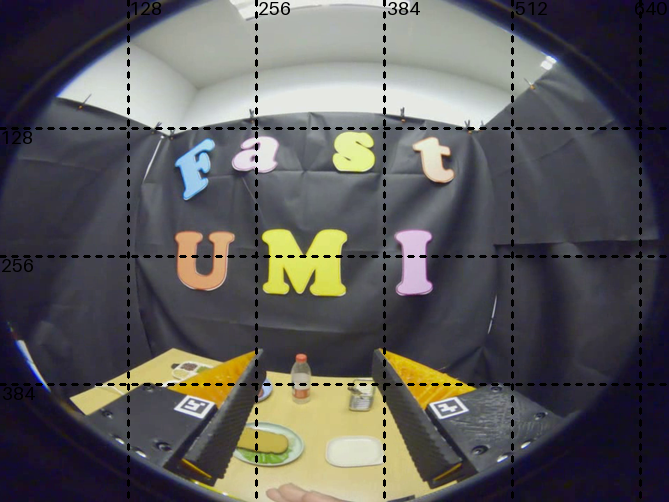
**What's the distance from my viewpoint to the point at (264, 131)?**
96.7 cm.

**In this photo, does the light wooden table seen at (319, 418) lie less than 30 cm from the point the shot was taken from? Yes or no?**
No.

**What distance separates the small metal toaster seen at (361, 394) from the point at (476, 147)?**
135.3 cm.

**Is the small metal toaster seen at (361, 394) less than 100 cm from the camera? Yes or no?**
Yes.

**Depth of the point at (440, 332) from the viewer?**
88.2 cm.

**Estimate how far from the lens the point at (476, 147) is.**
87.9 cm.

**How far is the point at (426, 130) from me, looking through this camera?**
93.7 cm.

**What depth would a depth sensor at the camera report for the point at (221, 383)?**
8.5 cm.

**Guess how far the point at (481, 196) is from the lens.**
86.8 cm.

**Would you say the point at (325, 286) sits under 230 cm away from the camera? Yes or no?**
Yes.

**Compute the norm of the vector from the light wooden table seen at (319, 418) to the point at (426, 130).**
148.3 cm.

